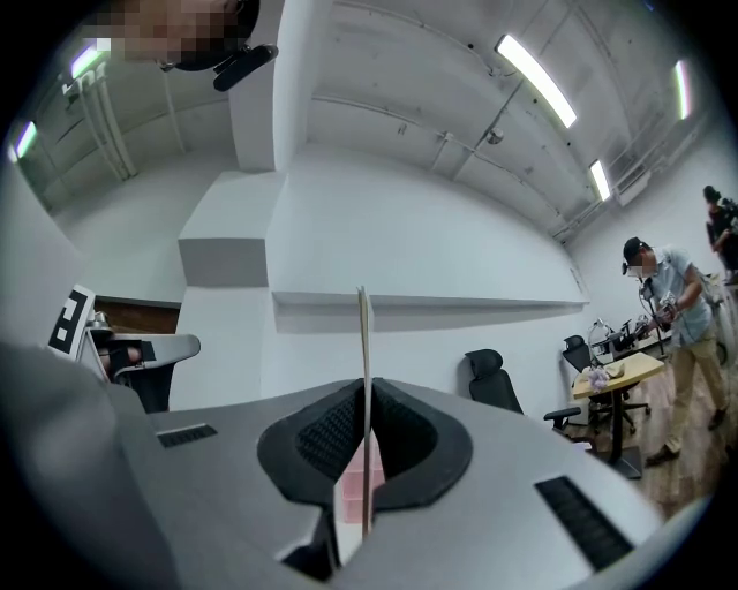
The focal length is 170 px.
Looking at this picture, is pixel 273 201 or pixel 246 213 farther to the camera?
pixel 273 201

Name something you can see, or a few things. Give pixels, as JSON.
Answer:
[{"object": "organizer", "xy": [352, 496]}, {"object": "notebook", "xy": [366, 370]}]

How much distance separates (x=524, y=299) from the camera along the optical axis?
1.260 m

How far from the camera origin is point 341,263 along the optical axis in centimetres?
86.5

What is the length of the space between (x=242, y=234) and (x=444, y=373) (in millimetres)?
1231

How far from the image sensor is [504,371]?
100.0 centimetres

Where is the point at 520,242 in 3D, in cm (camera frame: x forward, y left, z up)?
(176.5, -190.6, 64.5)

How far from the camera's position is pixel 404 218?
1181 millimetres

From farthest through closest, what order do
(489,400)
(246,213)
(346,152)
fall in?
(346,152), (489,400), (246,213)

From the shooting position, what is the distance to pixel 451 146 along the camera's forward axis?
1470 mm

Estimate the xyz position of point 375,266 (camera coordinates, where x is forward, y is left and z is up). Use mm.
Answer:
(915, -25, 141)

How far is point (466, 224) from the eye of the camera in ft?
4.743

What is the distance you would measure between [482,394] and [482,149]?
258.8cm

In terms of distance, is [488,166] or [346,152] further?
[488,166]

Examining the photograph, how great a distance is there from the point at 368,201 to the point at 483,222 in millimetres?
1300

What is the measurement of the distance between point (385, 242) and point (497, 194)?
2.395 meters

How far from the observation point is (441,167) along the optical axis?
173.2cm

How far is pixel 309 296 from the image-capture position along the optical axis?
2.583ft
